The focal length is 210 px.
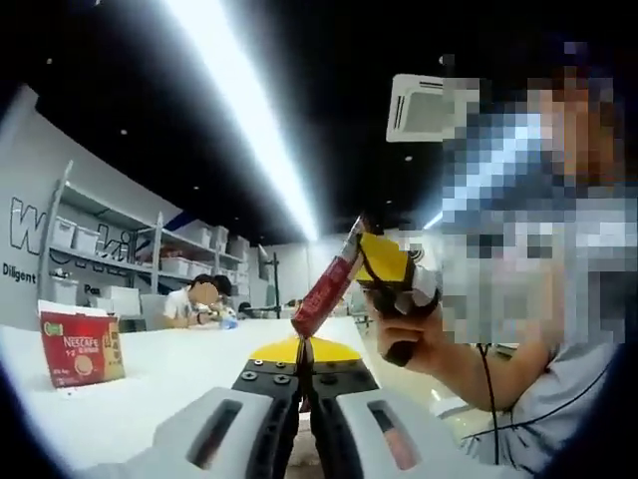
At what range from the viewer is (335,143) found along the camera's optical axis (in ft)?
7.936

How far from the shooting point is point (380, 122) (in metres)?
2.037

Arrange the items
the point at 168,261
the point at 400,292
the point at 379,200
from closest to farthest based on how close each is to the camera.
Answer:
the point at 400,292, the point at 168,261, the point at 379,200

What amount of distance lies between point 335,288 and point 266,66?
196.7 centimetres

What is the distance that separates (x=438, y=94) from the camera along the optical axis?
133.4 centimetres

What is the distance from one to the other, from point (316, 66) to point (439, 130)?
4.840ft

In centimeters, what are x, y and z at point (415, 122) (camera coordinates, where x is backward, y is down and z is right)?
(-175.2, -125.2, 106.8)

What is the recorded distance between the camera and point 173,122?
5.360 ft

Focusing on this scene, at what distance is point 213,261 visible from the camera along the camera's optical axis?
357.9 centimetres

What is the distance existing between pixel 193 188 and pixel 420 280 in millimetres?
3526

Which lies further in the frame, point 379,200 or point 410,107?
point 379,200

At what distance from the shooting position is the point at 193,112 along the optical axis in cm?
160.7

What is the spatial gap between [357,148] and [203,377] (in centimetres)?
275.4

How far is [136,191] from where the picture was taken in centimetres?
225.0

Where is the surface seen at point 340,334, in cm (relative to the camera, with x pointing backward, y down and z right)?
(-108.4, 51.1, 15.2)

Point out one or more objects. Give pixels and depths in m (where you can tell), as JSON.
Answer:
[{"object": "white desk", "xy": [169, 374], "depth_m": 0.409}, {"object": "red Nescafe box", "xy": [81, 347]}, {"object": "red coffee pouch", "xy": [326, 284], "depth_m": 0.136}]

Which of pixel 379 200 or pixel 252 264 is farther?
pixel 252 264

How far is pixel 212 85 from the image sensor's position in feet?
4.495
